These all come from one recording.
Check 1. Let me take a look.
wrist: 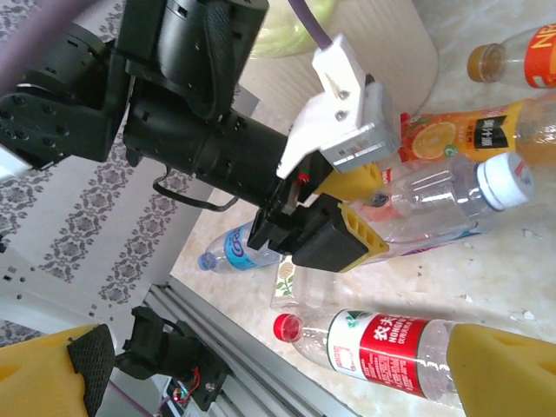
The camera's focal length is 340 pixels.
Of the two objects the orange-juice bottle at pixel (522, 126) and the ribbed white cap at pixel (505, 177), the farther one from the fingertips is the orange-juice bottle.
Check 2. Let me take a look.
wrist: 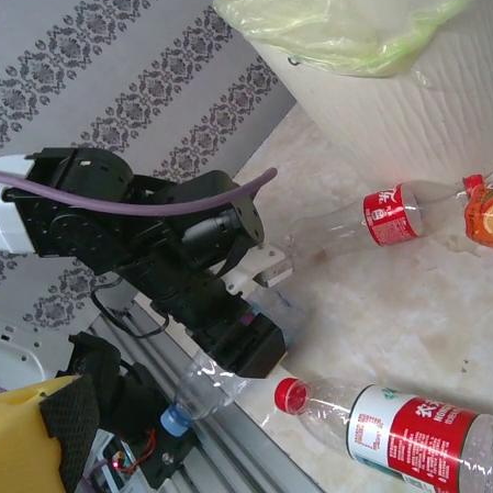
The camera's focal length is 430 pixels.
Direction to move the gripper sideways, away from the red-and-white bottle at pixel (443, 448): left.
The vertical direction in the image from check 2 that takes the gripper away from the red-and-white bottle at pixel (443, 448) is up.
